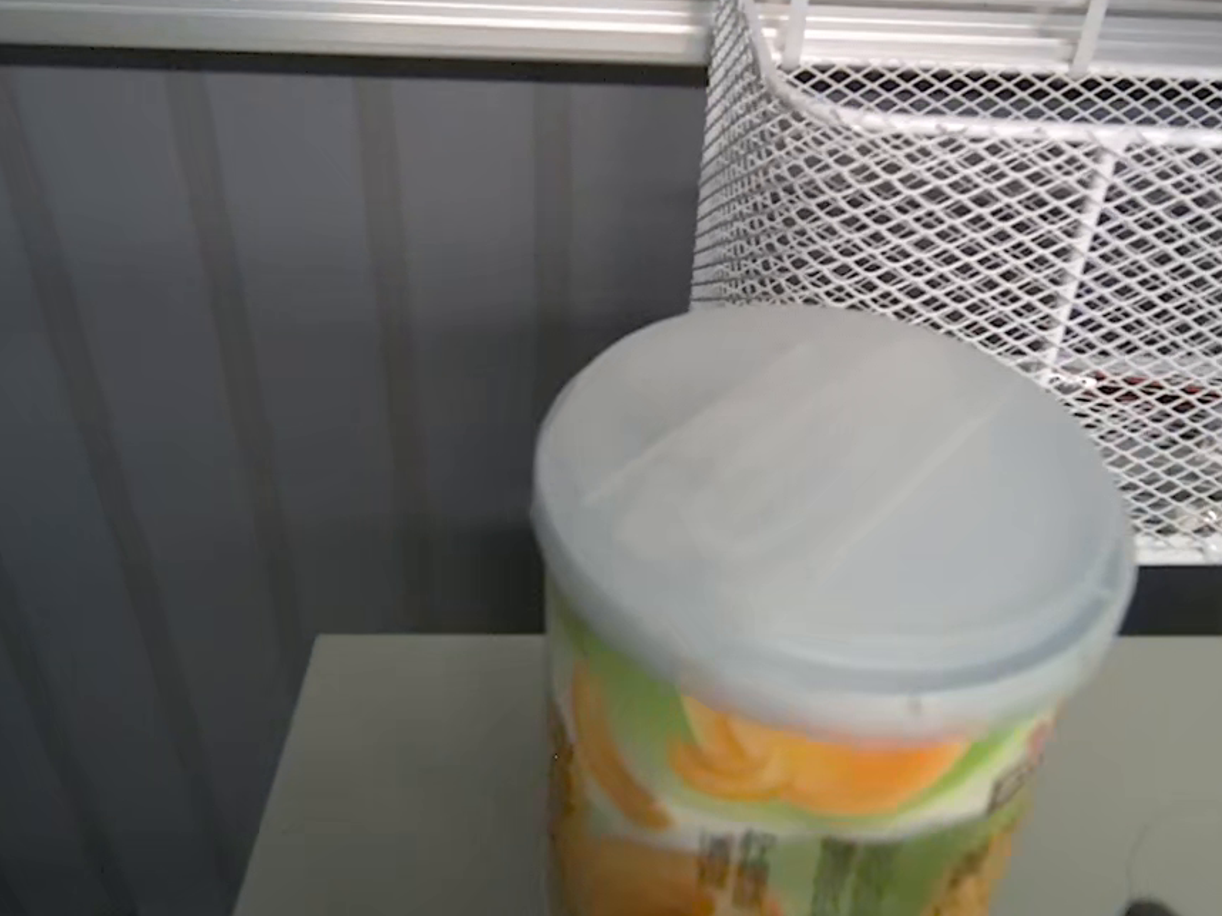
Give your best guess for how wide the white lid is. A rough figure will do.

Just about 7 cm.

